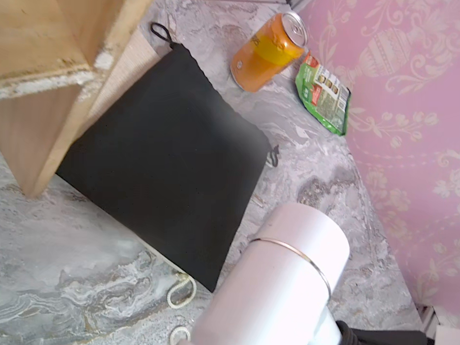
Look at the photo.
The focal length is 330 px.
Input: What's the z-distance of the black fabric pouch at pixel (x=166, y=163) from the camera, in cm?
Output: 39.4
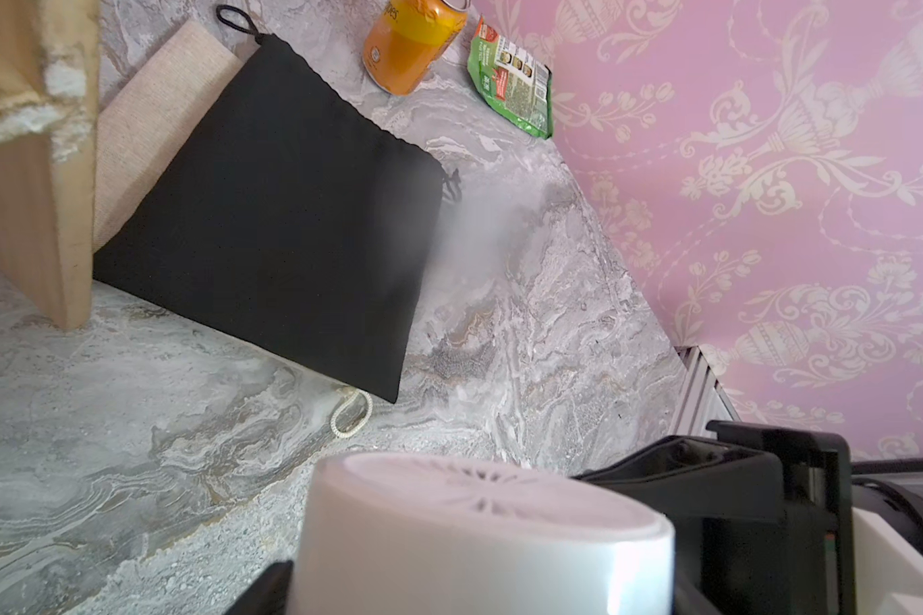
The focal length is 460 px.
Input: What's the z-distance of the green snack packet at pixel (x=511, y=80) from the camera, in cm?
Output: 61.1
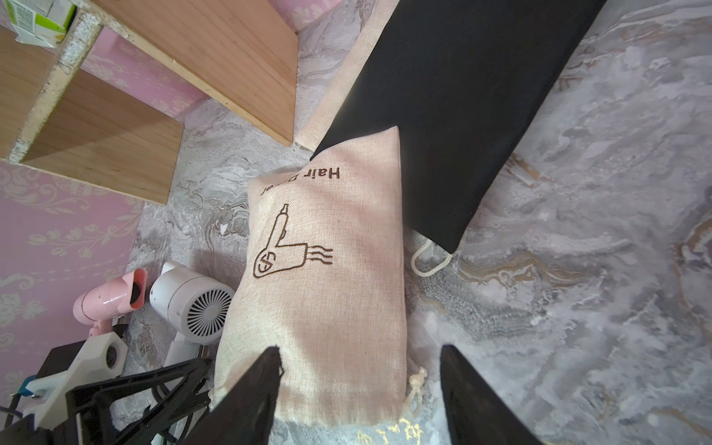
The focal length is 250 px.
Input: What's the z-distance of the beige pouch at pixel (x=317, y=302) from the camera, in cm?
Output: 17.2
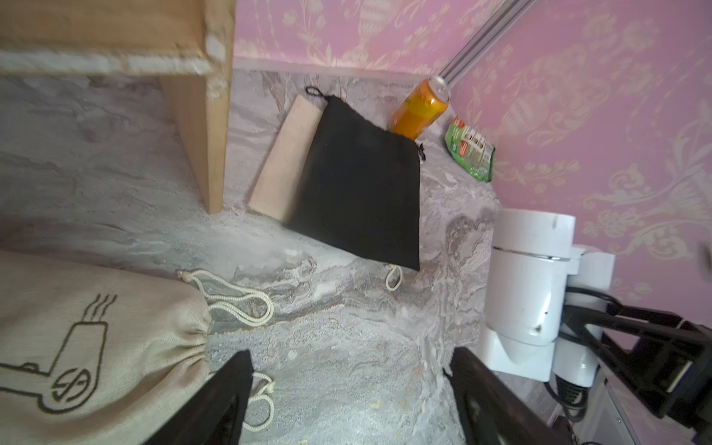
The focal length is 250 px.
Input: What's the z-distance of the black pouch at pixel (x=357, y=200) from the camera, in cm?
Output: 38.9
